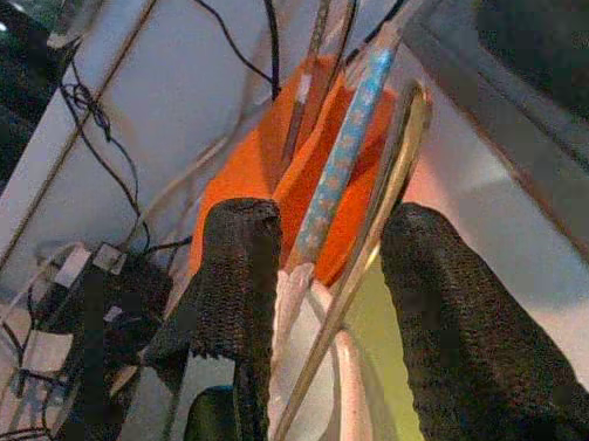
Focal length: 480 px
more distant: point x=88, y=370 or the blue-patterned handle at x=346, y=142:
point x=88, y=370
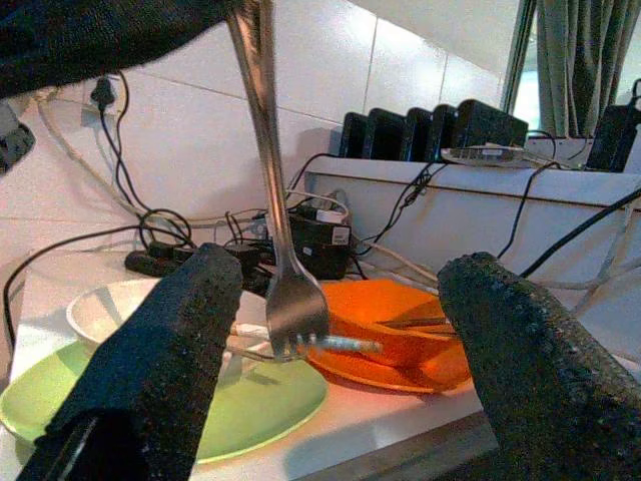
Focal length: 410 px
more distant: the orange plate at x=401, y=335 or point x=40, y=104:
point x=40, y=104
